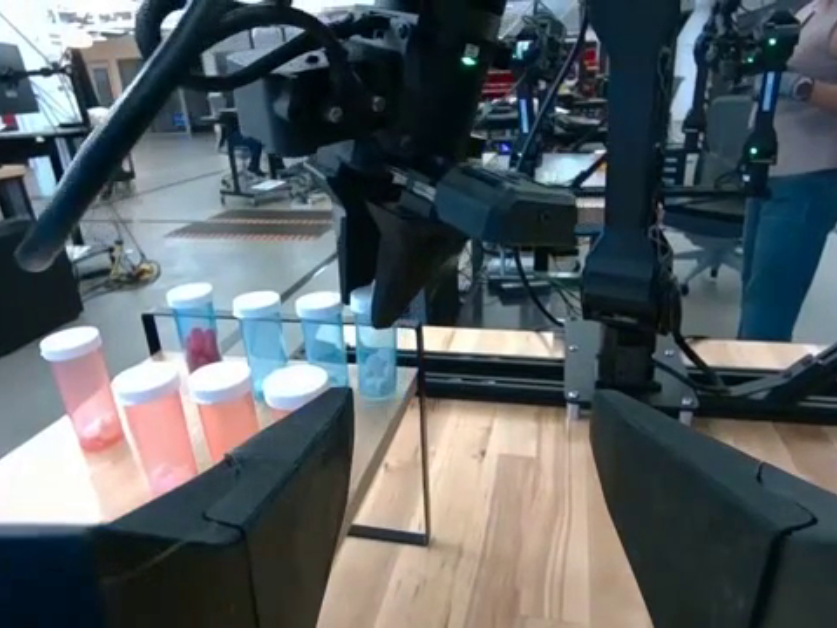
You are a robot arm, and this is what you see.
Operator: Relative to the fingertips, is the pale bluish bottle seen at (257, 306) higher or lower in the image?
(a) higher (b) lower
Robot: a
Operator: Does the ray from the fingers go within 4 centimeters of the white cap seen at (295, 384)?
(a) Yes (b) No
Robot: b
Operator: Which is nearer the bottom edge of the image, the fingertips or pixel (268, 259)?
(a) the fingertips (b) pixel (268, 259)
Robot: a
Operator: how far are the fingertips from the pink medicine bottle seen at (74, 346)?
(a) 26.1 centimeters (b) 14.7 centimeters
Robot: a
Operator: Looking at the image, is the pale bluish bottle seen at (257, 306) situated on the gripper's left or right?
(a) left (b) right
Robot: a
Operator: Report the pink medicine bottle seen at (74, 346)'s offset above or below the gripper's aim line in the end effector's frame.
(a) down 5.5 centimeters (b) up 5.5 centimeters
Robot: a
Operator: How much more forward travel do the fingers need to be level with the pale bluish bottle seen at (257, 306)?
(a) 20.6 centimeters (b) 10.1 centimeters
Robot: a
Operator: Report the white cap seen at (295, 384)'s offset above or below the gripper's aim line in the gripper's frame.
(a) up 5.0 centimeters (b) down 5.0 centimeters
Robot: b
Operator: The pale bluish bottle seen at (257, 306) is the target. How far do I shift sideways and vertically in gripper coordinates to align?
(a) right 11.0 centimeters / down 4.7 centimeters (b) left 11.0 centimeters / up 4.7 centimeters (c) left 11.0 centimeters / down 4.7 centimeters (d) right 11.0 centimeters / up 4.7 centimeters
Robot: c
